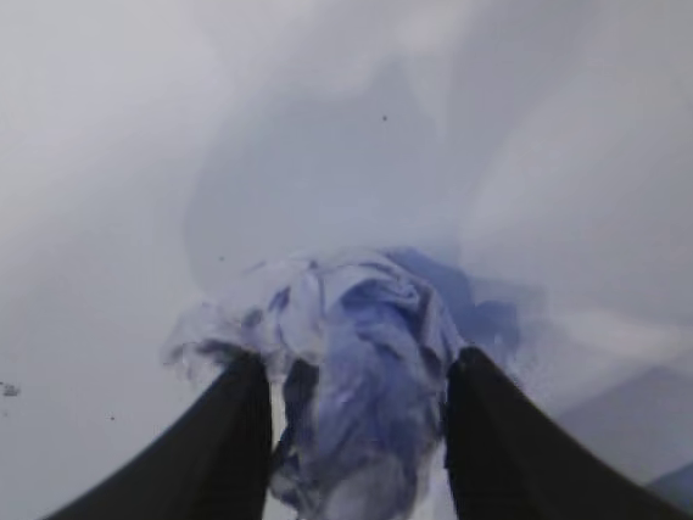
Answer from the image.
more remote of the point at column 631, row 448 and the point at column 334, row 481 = point at column 631, row 448
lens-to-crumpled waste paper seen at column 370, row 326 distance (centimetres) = 10.3
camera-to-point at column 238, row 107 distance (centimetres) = 14.8
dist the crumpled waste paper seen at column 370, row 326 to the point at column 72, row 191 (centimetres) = 10.3
